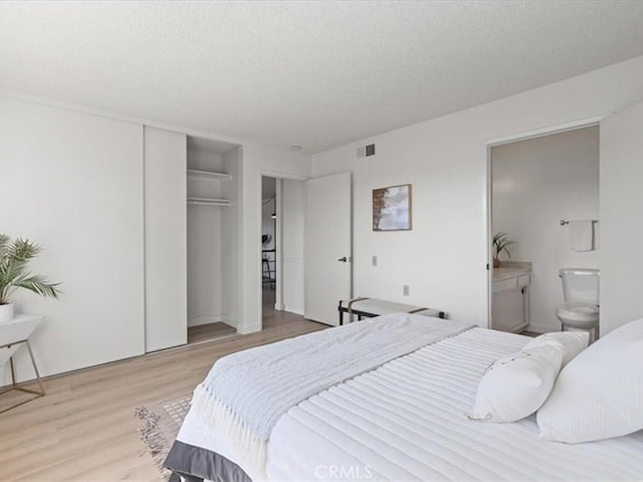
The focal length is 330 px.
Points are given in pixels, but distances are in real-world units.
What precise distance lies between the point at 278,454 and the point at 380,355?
74 cm

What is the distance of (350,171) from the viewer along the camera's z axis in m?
4.44

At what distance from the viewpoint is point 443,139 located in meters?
3.46

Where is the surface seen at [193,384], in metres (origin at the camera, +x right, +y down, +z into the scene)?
(-1.07, 1.20, 2.74)

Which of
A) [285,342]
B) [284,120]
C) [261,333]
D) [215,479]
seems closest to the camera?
[215,479]

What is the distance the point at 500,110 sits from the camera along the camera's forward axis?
305cm

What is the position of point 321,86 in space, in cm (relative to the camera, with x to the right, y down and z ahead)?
(0, -127, 270)

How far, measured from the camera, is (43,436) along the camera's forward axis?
2003 mm

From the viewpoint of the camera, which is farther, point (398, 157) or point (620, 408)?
point (398, 157)

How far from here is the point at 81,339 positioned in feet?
9.90

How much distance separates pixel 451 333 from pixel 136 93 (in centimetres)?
304

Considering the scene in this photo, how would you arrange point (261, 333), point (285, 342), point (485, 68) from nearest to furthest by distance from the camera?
point (285, 342) → point (485, 68) → point (261, 333)

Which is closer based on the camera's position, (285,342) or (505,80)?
(285,342)

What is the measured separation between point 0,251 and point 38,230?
31 centimetres

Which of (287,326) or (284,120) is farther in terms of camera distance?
(287,326)

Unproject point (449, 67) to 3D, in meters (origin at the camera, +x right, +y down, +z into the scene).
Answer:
(0.93, -1.27, 2.44)

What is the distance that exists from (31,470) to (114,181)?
2.39 metres

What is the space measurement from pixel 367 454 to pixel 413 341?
38.5 inches

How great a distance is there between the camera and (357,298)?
13.4 ft

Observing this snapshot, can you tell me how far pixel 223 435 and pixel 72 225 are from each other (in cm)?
271

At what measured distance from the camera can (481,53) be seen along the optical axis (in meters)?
2.27

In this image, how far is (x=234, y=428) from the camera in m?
1.20

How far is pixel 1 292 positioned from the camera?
2.45 metres
